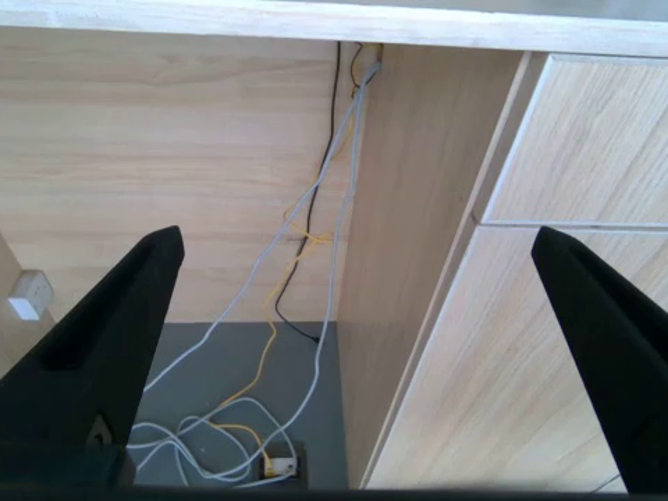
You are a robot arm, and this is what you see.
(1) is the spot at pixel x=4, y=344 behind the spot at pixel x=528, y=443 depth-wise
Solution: Yes.
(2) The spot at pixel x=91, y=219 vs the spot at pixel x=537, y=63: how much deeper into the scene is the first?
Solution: About 68.9cm.
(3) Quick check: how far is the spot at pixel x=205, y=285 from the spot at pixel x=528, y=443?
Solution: About 75.1cm.
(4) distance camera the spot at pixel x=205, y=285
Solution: About 110.5cm.
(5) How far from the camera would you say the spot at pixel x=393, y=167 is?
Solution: About 60.1cm.
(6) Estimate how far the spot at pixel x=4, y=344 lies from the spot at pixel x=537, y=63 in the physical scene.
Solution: About 109.9cm.
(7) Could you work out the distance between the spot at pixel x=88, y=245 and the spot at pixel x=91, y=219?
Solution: About 8.0cm.
